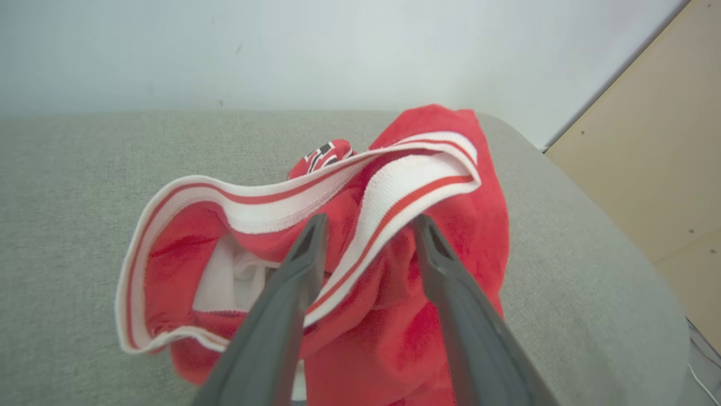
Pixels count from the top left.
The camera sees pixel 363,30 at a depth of four hundred sixty-nine millimetres.
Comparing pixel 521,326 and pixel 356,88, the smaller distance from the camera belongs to pixel 521,326.
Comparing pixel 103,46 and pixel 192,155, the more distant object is pixel 103,46.
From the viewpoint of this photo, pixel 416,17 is four hundred ninety-one millimetres away.
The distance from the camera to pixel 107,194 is one hundred eighty-three millimetres.
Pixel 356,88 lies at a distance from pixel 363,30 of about one hundred six millimetres.
